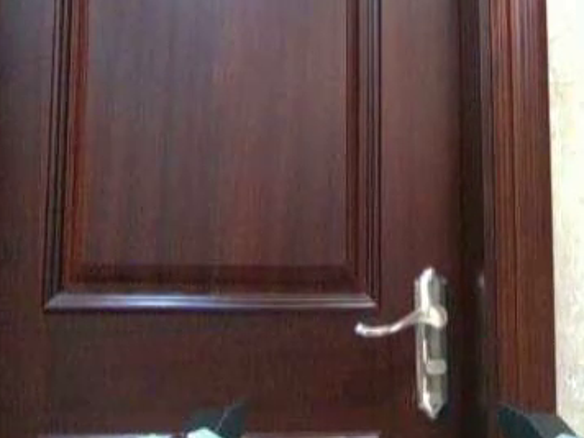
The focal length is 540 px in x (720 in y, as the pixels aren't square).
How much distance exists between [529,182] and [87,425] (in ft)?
1.97

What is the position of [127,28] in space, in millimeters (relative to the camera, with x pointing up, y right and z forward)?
(197, -225, 769)

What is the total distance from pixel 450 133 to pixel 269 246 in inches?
10.73

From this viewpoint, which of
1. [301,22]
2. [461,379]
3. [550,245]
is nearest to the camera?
[550,245]

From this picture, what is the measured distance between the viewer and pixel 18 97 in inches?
30.21

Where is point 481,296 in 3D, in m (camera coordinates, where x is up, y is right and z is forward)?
(-0.071, 0.234, 0.635)

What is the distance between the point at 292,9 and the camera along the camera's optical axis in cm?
75.6

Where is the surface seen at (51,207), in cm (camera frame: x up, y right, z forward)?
(1.1, -31.8, 74.9)

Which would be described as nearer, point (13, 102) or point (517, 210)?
point (517, 210)

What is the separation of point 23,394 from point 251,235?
13.11 inches

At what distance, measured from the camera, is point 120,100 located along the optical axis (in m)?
0.76

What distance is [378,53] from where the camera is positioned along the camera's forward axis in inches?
29.08

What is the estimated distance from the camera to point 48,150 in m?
0.76

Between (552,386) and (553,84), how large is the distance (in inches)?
10.66

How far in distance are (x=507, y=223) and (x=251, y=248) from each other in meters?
0.33

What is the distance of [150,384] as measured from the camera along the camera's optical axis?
716 millimetres

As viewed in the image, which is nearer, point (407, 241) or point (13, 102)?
point (407, 241)

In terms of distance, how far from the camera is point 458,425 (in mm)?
675

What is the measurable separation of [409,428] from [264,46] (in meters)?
0.44

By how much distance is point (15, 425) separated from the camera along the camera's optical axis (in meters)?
0.72

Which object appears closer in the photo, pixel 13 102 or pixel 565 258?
pixel 565 258

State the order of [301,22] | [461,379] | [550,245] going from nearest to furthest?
1. [550,245]
2. [461,379]
3. [301,22]

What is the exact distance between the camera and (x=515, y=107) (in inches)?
23.86
